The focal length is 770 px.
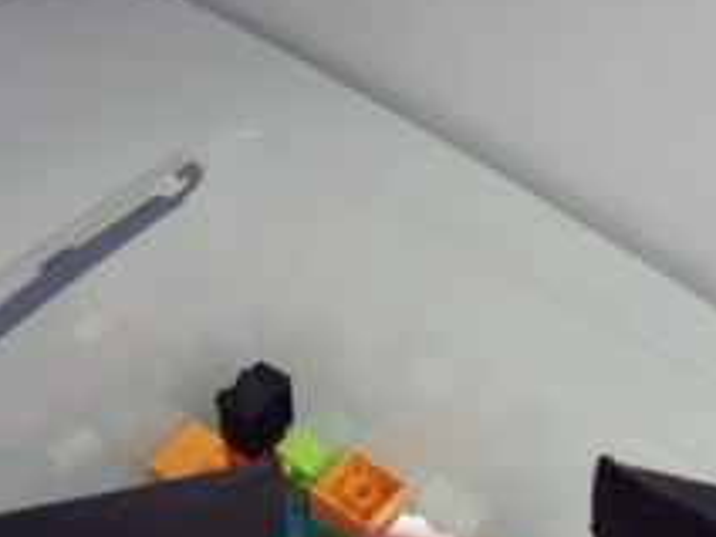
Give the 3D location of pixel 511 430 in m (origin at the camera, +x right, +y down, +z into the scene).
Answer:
(0.059, 0.063, 0.288)

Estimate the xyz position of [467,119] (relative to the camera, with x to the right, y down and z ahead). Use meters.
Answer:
(0.086, -0.119, 0.600)

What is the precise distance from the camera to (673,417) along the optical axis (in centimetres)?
23.8

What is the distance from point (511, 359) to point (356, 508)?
11.0 cm

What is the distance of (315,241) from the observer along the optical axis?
0.304 meters

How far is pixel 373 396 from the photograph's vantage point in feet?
1.085

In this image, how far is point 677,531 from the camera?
80mm

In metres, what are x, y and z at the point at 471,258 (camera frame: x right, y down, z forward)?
(0.039, -0.004, 0.264)

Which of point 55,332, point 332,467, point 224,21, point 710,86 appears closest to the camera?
point 55,332

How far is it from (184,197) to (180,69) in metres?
0.411

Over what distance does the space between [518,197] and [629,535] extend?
0.488 m

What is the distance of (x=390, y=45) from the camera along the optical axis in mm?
618

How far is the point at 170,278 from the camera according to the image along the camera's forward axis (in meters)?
0.298

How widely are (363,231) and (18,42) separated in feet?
1.820

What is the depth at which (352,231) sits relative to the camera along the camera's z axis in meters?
0.290

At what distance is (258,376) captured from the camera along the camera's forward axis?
0.352 meters

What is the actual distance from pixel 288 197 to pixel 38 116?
1.285 feet

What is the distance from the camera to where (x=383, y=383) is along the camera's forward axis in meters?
0.322

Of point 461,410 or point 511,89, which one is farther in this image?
point 511,89

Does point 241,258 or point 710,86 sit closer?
point 241,258

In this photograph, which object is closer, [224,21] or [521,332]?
[521,332]

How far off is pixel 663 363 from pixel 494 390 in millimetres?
70

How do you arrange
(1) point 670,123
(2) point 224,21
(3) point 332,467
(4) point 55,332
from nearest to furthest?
(4) point 55,332 < (3) point 332,467 < (1) point 670,123 < (2) point 224,21
